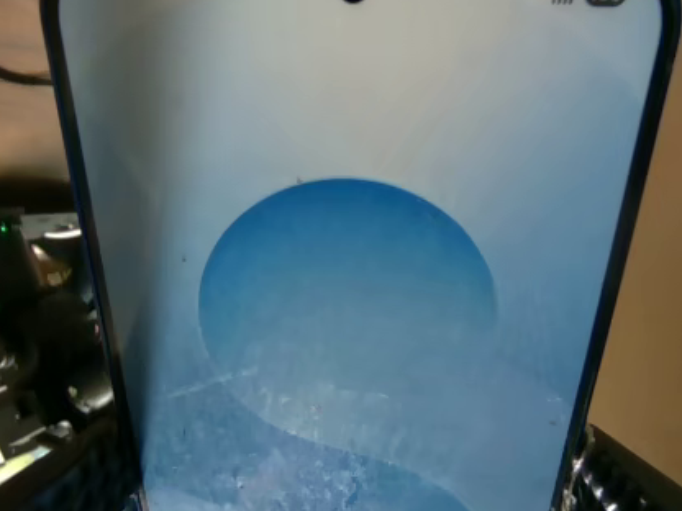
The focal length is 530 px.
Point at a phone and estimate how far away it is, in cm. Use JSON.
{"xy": [358, 130], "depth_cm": 7.0}
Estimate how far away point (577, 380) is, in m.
0.084
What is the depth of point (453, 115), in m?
0.069
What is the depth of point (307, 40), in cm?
6.6
